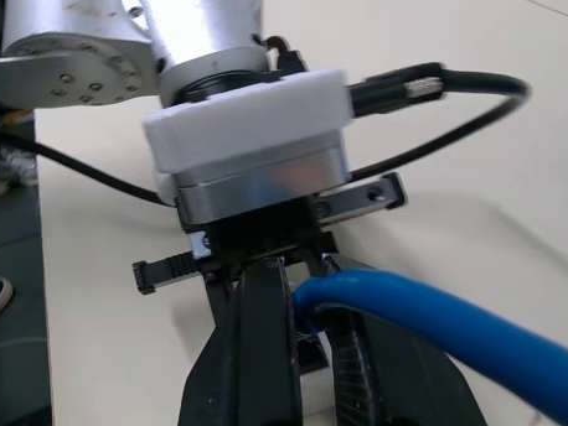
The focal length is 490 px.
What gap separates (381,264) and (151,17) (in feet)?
0.464

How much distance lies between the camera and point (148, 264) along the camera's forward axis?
185 millimetres

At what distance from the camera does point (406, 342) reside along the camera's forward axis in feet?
0.230

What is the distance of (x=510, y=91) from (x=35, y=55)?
16.9 centimetres

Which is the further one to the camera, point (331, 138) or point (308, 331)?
point (331, 138)

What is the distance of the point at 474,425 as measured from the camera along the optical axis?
6.1 centimetres

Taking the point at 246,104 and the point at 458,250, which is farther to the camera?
the point at 458,250

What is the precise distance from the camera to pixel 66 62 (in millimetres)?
184

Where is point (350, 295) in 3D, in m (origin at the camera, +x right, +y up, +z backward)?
(0.009, -0.012, -0.069)

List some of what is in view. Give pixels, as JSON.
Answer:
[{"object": "blue cable", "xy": [459, 347]}]

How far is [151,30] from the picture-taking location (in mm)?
177

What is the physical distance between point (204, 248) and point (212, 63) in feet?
0.208

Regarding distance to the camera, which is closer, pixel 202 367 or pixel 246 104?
pixel 202 367

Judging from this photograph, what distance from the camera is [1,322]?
101.7 cm

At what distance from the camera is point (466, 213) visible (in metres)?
0.243

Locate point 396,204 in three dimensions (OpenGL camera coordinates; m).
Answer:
(0.041, 0.003, -0.181)

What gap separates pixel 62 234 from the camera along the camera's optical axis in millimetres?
264

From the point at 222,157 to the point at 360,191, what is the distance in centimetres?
7.8
